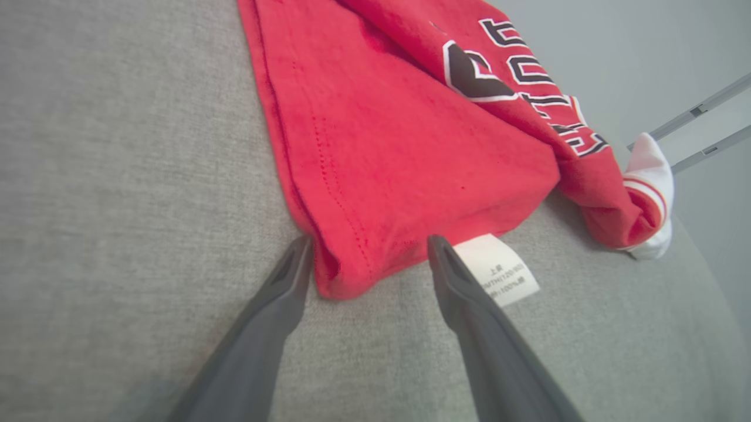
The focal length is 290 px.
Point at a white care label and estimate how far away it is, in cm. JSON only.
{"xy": [499, 269], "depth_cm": 11.8}
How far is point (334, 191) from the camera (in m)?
0.107
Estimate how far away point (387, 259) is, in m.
0.104
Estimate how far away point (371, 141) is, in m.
0.126
